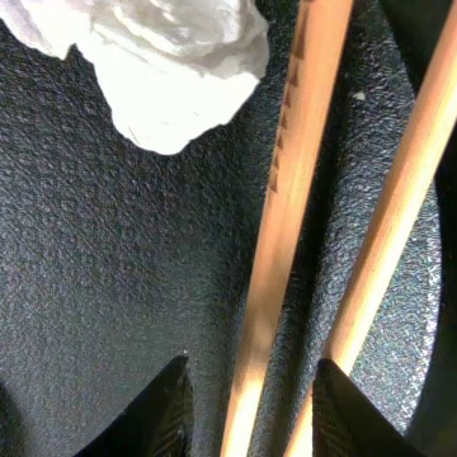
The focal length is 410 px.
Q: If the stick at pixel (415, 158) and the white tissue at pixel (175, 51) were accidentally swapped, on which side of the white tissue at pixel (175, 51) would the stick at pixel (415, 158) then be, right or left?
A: left
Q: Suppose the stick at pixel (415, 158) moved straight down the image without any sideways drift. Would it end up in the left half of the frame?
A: no
